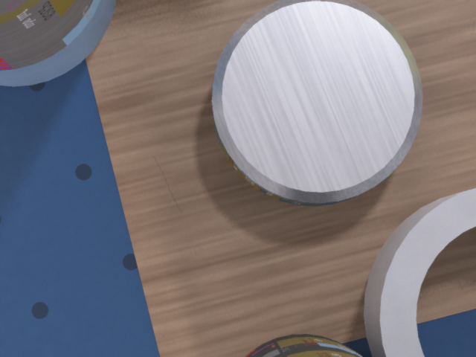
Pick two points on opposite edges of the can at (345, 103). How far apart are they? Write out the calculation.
True size ~ 8.4 cm
Endpoints: (212, 103), (422, 103)
Apparent size = 422 - 212 = 210 px
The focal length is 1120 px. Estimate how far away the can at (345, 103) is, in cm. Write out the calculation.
Distance = focal length * true size / apparent size = 1120 * 8.4 / 210 = 44.8 cm
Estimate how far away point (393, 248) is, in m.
0.439
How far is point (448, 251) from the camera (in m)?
0.477
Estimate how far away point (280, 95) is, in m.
0.445
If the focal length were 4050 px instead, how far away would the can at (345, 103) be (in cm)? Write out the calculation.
Distance = focal length * true size / apparent size = 4050 * 8.4 / 210 = 162.0 cm
